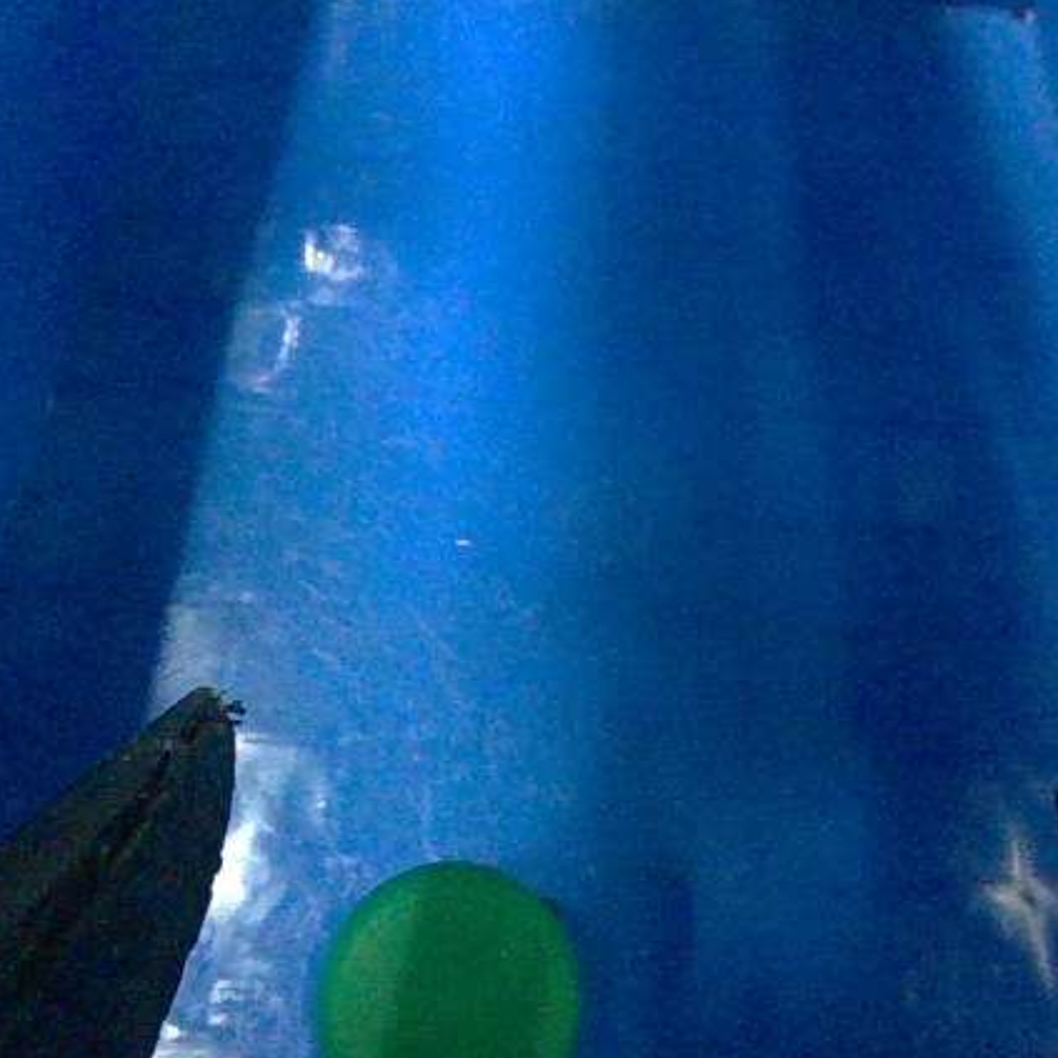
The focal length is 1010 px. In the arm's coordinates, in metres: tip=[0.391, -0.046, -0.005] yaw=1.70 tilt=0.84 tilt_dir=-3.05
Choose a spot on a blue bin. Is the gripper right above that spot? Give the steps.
Blue bin: at (689, 381)
Spot straight below the gripper: (571, 782)
Error right in the picture ≈ 0.035 m
Error up in the picture ≈ 0.115 m
Picture right, in the arm's axes = (cos(yaw), sin(yaw)) = (cos(1.70), sin(1.70)) = (-0.129, 0.992)
Picture up, in the arm's axes = (-sin(yaw), cos(yaw)) = (-0.992, -0.129)
Move = error right · picture right + error up · picture up = 0.035 · (-0.129, 0.992) + 0.115 · (-0.992, -0.129) = (-0.119, 0.020) m
Goal = tip + move = (0.391, -0.046) + (-0.119, 0.020) = (0.272, -0.026) m
Distance to move = √((-0.119)² + 0.020²) = 0.121 m
Lined up (within 0.02 m)? 0.121 ≥ 0.02, so no
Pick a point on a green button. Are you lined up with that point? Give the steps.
Green button: at (451, 971)
Spot straight below the gripper: (571, 782)
Error right in the picture ≈ -0.021 m
Error up in the picture ≈ -0.030 m
Picture right, in the arm's axes = (cos(yaw), sin(yaw)) = (cos(1.70), sin(1.70)) = (-0.129, 0.992)
Picture up, in the arm's axes = (-sin(yaw), cos(yaw)) = (-0.992, -0.129)
Move = error right · picture right + error up · picture up = -0.021 · (-0.129, 0.992) + (-0.030) · (-0.992, -0.129) = (0.032, -0.017) m
Goal = tip + move = (0.391, -0.046) + (0.032, -0.017) = (0.423, -0.063) m
Distance to move = √(0.032² + (-0.017)²) = 0.036 m
Lined up (within 0.02 m)? 0.036 ≥ 0.02, so no
